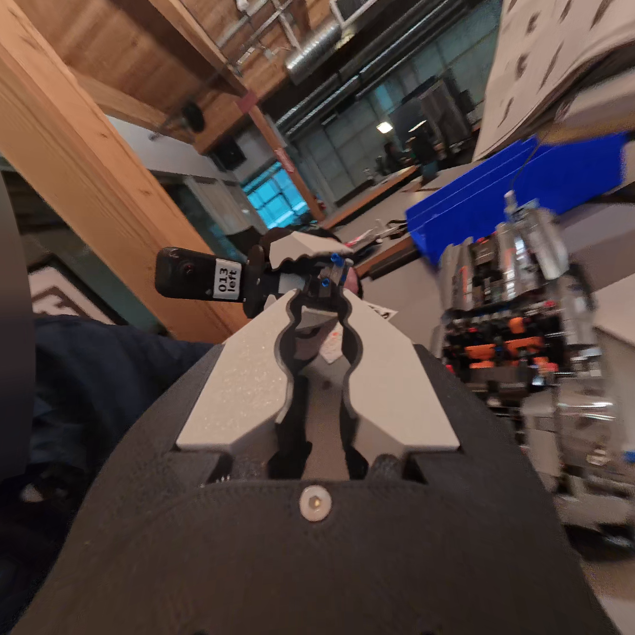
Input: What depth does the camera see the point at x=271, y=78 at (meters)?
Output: 4.314 m.
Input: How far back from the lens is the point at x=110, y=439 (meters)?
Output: 0.310 m.
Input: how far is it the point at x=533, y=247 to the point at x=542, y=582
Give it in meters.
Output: 0.286 m.
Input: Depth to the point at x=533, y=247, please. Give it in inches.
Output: 9.8 in.
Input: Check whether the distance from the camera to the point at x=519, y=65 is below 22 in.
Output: Yep.
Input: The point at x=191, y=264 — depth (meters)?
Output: 0.246 m.
